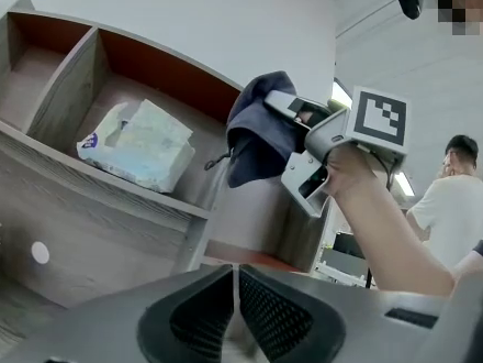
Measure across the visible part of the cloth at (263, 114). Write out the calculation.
Actual span ≈ 15.3 cm
Endpoints: (262, 75), (267, 178)
Span in the image = √((267 - 262)² + (178 - 75)²) = 103 px
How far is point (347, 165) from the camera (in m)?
0.158
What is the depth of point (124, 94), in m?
0.292
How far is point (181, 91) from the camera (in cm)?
30.5
